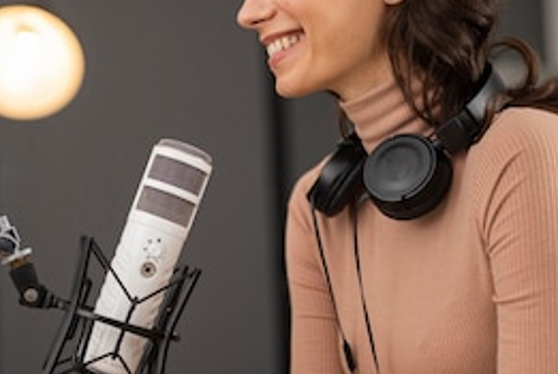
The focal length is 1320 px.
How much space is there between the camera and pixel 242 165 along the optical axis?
12.7ft

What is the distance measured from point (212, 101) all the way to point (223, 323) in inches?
25.2

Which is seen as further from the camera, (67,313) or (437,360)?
(437,360)

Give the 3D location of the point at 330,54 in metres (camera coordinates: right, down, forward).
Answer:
(0.06, -0.15, 1.50)

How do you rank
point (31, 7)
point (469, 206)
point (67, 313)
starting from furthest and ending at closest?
point (31, 7) → point (469, 206) → point (67, 313)

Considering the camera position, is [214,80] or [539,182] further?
[214,80]

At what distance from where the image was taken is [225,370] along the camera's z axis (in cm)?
375

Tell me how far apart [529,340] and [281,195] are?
2.76 meters

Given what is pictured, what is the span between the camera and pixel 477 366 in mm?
1379

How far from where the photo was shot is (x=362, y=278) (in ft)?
4.96

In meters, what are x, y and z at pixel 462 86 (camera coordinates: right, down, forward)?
(0.21, -0.12, 1.53)

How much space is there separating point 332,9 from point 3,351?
6.85 ft

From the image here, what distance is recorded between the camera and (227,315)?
3784mm

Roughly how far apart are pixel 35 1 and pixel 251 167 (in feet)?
2.69

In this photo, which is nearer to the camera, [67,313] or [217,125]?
[67,313]

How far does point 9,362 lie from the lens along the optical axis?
131 inches

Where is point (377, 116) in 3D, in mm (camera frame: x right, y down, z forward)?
(113, -81, 1529)

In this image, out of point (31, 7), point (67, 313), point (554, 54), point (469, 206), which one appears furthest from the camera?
point (554, 54)

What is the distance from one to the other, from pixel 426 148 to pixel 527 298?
0.21m

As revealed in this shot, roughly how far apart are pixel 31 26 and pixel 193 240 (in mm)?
754

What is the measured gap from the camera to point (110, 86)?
3547 millimetres

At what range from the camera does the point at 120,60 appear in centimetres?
357

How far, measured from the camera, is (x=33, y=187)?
3.41m
